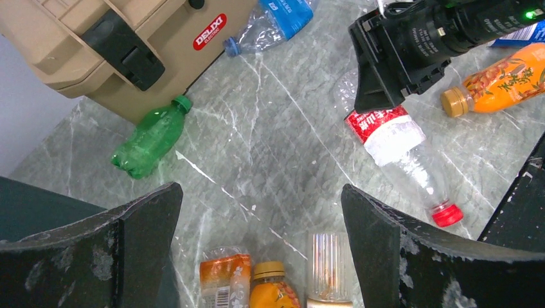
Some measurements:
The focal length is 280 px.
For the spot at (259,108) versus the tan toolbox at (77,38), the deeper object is the spot at (259,108).
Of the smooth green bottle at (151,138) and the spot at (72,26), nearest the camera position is the spot at (72,26).
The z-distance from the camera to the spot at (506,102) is 0.344 meters.
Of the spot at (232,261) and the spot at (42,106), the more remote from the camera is the spot at (42,106).
